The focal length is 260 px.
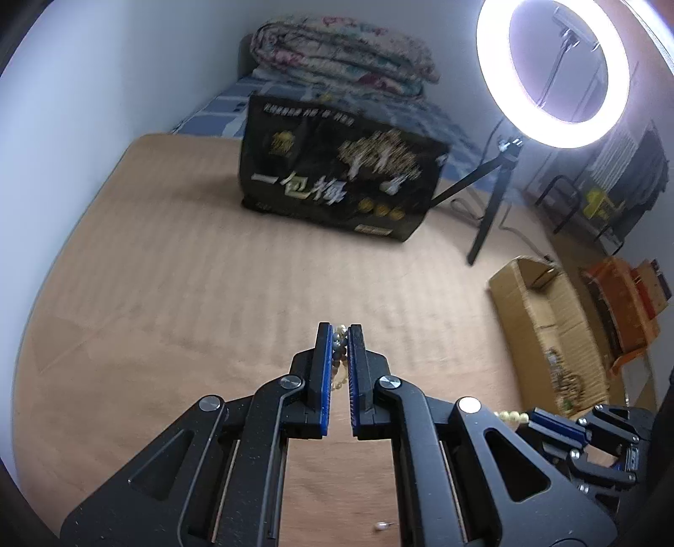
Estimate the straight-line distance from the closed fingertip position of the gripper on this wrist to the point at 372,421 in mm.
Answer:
66

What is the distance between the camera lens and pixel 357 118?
242 mm

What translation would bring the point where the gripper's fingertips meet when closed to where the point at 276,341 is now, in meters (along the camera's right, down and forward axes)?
(-0.056, 0.034, 0.094)

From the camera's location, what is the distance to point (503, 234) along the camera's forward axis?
457 mm

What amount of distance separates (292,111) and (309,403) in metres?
0.27

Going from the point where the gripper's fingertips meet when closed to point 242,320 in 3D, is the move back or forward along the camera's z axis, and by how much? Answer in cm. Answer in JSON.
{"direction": "forward", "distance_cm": 9.7}

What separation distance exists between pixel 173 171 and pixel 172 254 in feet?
0.57

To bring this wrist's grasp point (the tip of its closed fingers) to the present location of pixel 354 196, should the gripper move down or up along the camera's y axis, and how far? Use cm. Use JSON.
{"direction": "up", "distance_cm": 11.8}

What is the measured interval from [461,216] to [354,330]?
1.375 ft

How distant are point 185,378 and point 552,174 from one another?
2.58m

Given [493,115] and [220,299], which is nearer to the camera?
[220,299]

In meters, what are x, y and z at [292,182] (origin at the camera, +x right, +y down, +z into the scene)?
(-0.053, -0.097, 0.289)

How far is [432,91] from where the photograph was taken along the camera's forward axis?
120.8cm

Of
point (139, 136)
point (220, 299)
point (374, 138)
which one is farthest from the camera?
point (139, 136)

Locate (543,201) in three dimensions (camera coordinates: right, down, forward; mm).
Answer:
(1788, -562, 1690)

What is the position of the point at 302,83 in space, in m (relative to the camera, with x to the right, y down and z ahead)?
(-0.133, -0.694, 0.801)

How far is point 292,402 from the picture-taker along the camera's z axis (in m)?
0.07

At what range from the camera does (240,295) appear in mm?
243

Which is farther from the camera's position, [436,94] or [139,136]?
[436,94]

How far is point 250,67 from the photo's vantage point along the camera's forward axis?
76.9 cm

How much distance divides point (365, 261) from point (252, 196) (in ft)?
0.53

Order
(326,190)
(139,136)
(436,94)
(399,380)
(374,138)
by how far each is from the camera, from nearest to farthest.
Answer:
(399,380)
(374,138)
(326,190)
(139,136)
(436,94)

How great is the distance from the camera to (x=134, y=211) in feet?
0.86

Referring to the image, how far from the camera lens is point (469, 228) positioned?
42.8 cm

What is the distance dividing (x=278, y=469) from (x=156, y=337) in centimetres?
21.1

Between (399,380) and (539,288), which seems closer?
(399,380)

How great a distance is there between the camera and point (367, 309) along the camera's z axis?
0.27 m
